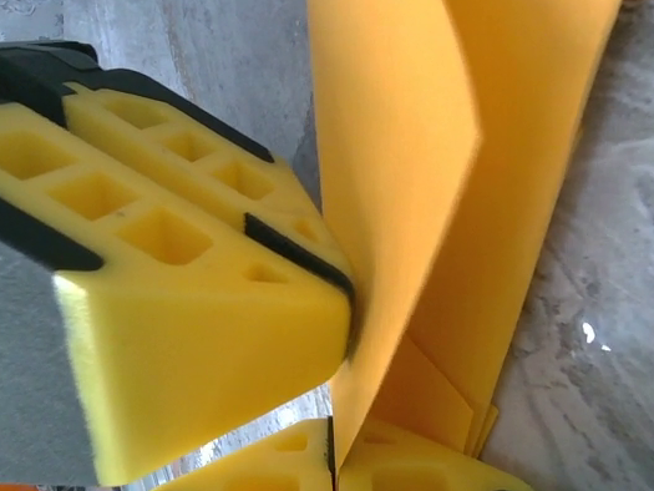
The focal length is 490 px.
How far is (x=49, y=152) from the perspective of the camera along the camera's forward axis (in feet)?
0.24

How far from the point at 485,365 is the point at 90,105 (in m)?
0.08

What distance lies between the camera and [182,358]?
0.207 ft

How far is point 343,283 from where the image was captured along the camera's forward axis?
0.08 metres

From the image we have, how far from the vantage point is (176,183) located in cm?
8.2

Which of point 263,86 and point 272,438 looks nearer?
point 272,438

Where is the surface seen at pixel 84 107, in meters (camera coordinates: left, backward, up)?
(0.043, -0.085, 0.024)

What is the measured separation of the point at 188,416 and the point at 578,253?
2.22 inches

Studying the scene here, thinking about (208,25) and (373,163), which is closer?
(373,163)

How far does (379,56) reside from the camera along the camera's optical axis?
6.7 cm

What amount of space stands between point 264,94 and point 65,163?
6.5 cm

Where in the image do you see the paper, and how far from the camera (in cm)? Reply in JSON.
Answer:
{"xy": [515, 143], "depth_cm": 6.2}

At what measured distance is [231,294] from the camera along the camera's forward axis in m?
0.06

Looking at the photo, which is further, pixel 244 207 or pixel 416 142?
pixel 244 207

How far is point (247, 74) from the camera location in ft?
0.44

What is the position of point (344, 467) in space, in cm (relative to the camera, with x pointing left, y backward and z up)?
(-0.3, -6.9, -3.2)

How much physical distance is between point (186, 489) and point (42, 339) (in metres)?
0.03

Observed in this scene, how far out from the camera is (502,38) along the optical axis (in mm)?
62
